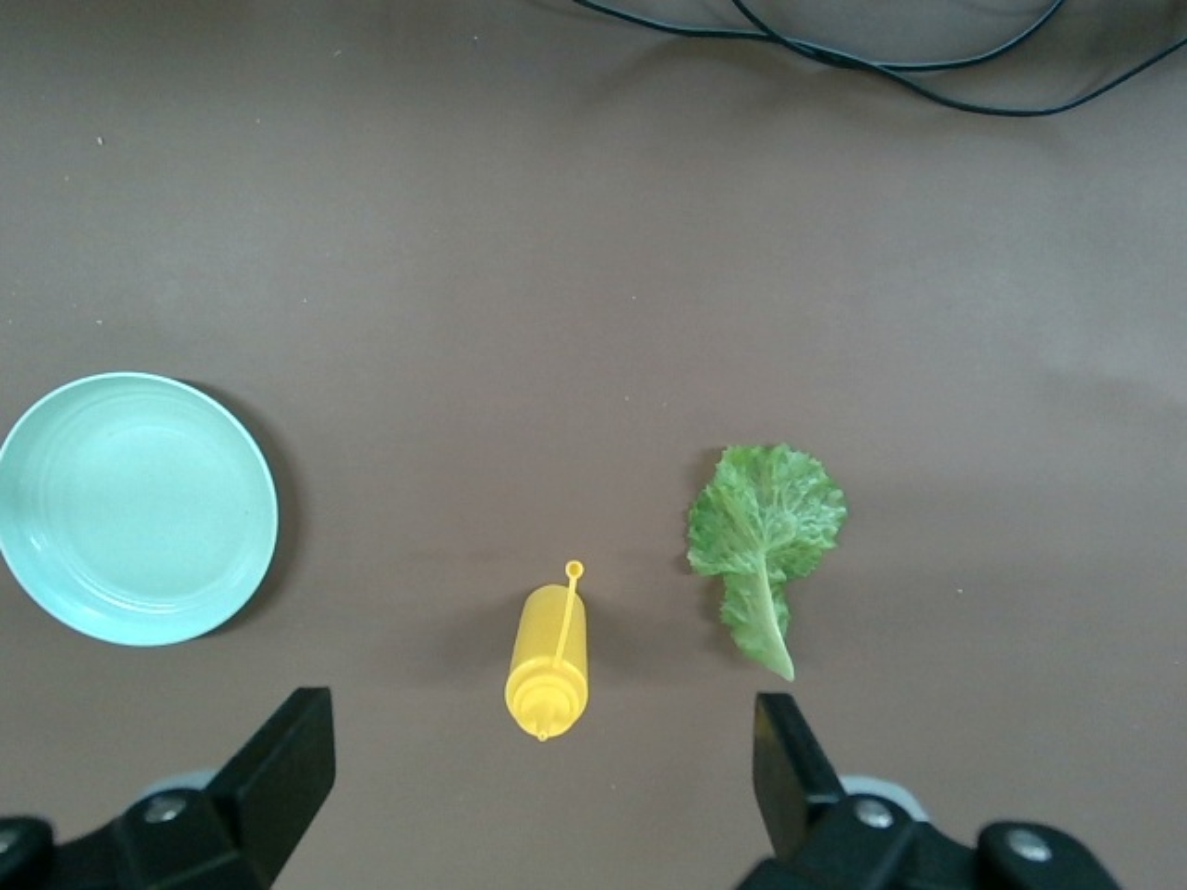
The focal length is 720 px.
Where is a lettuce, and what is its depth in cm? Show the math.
Pixel: (768, 514)
Edge pixels: (731, 627), (789, 449)
Size in the image = sqrt((789 - 731)**2 + (627 - 449)**2) = 187 px
True size ~ 14.0 cm
Distance = focal length * true size / size in the image = 720 * 14.0 / 187 = 53.9 cm
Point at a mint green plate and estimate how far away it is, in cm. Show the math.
Pixel: (138, 492)
Edge pixels: (139, 373), (139, 644)
Size in the image = 644 - 373 = 271 px
True size ~ 19.8 cm
Distance = focal length * true size / size in the image = 720 * 19.8 / 271 = 52.6 cm
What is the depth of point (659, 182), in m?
0.516
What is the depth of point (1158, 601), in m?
0.569
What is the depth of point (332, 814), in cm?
56.7
